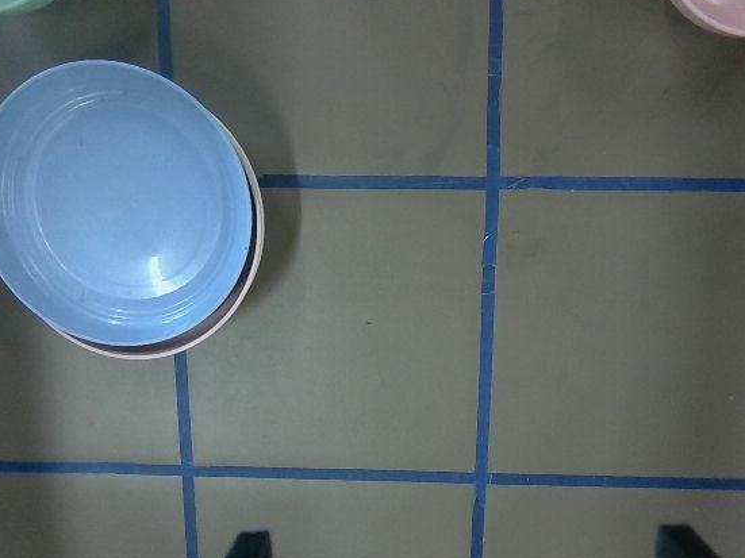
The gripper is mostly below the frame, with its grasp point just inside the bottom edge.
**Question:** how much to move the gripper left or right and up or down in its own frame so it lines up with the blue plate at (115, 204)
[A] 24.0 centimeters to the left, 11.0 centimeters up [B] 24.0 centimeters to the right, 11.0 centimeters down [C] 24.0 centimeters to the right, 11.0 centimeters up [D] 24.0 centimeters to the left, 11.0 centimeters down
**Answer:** [A] 24.0 centimeters to the left, 11.0 centimeters up

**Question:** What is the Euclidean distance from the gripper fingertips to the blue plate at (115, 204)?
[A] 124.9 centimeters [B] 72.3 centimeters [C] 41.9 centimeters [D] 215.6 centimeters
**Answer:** [C] 41.9 centimeters

